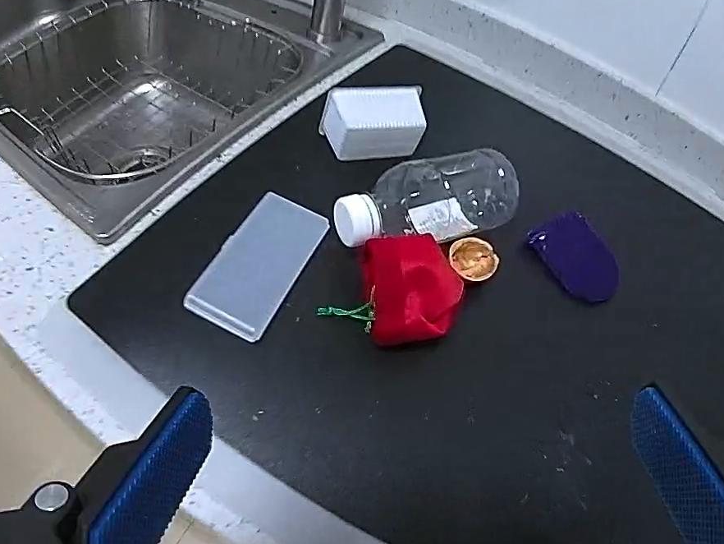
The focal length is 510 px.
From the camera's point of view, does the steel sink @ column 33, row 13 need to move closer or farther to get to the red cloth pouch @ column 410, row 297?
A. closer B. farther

A

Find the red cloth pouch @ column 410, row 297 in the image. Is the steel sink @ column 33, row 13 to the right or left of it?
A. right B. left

B

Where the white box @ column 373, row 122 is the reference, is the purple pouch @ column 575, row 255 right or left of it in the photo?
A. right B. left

A

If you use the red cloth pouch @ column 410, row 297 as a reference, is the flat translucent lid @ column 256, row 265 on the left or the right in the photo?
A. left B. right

A

